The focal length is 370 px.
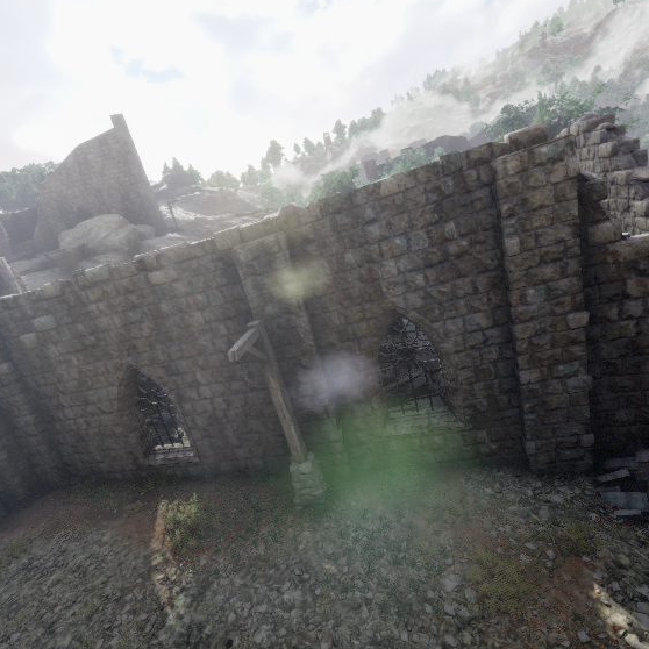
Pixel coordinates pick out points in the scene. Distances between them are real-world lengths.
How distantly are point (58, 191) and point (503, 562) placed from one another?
154ft

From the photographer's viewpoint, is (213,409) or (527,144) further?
(213,409)

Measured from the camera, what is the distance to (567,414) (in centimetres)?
827

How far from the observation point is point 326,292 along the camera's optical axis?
8.65 metres

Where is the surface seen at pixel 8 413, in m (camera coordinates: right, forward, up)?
(-10.08, 11.58, -2.83)

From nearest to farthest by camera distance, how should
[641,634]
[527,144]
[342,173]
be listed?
[641,634] < [527,144] < [342,173]

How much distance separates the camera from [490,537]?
24.5 ft

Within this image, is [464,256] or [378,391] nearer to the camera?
[464,256]

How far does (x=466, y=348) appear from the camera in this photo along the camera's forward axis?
8468 millimetres

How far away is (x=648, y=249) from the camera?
721 cm

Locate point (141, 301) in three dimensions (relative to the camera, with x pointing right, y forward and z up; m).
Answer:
(-4.82, 9.62, 0.60)

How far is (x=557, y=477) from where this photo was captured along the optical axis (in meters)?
8.63

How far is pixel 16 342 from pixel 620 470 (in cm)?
1602

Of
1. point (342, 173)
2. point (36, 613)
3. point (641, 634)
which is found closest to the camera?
point (641, 634)

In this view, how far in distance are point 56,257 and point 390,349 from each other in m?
32.8

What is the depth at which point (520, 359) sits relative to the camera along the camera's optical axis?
26.4ft

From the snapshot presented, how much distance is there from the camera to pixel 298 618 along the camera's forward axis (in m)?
6.67

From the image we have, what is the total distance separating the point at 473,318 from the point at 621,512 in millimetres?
4648

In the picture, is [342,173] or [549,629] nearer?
[549,629]

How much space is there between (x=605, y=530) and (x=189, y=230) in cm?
4113

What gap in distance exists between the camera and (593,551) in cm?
673

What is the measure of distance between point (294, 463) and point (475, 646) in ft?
15.2

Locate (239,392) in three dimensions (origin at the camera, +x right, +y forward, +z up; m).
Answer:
(-2.32, 10.00, -1.83)
